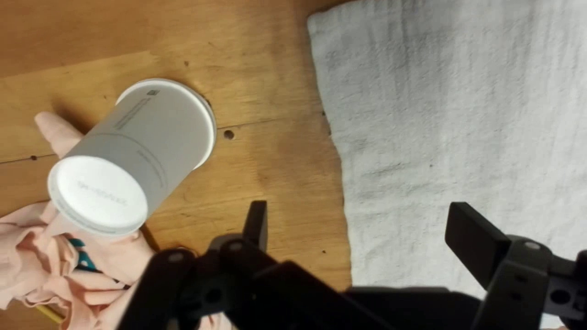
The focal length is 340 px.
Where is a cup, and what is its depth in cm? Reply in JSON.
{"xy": [123, 168], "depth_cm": 19.7}
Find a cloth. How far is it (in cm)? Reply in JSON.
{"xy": [451, 76], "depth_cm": 27.5}
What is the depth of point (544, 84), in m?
0.275
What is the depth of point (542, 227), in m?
0.343
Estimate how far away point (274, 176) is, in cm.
32.9
